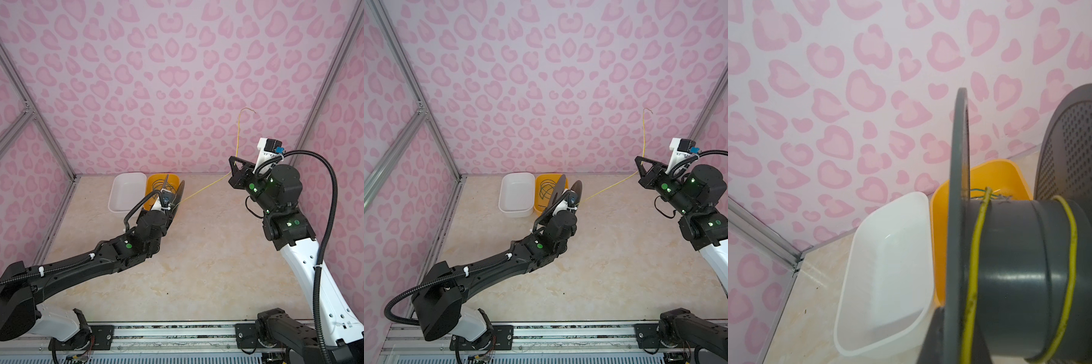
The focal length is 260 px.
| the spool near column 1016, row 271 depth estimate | 10.7 cm |
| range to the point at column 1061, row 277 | 10.4 cm |
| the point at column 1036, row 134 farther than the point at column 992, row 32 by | 9.9 cm |
